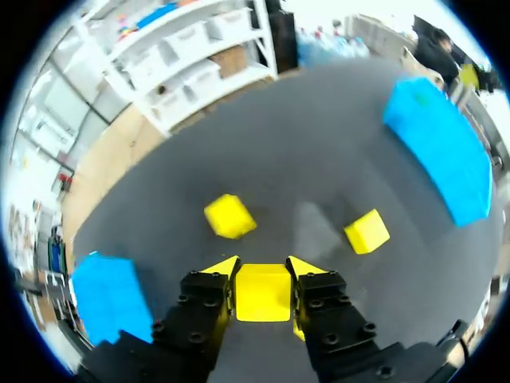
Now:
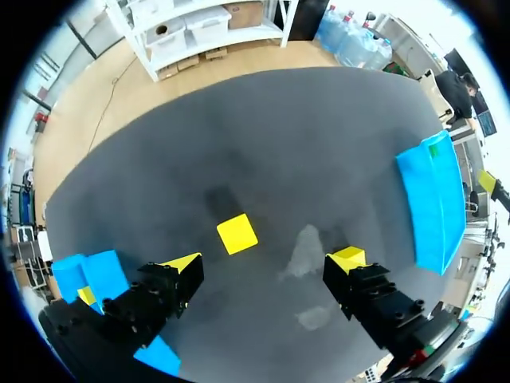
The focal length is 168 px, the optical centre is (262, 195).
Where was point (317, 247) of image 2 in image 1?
[324, 224]
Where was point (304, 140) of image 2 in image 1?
[285, 132]
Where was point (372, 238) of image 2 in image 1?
[385, 201]
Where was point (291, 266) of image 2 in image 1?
[300, 248]
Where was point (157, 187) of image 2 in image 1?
[168, 199]
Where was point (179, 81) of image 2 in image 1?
hidden
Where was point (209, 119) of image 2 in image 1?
[205, 139]
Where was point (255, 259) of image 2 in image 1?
[258, 247]
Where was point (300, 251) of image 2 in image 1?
[305, 231]
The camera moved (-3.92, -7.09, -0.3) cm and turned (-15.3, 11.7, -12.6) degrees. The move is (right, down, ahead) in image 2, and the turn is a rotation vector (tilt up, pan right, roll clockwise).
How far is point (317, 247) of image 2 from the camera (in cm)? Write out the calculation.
Match in image 1: (324, 224)
Lens distortion: small
With the camera's turn undone = (324, 224) rotated by (15.3, -11.7, 12.6) degrees = (284, 187)
Parallax in y = 187 - 247 = -60 px
Pixels from centre = 187 - 195 = -8 px
Depth = (focal length * move down - pixels from centre * move ahead) / parallax = (168 * (-7.09) - (-8) * (-0.3)) / (-60) = (-1191.12 - 2.4) / (-60) = -1193.52 / (-60) = 19.9 cm
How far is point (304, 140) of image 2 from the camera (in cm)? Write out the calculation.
Match in image 1: (285, 132)
Lens distortion: small
With the camera's turn undone = (285, 132) rotated by (15.3, -11.7, 12.6) degrees = (272, 80)
Parallax in y = 80 - 140 = -60 px
Pixels from centre = 80 - 195 = -115 px
Depth = (focal length * move down - pixels from centre * move ahead) / parallax = (168 * (-7.09) - (-115) * (-0.3)) / (-60) = (-1191.12 - 34.5) / (-60) = -1225.62 / (-60) = 20.4 cm
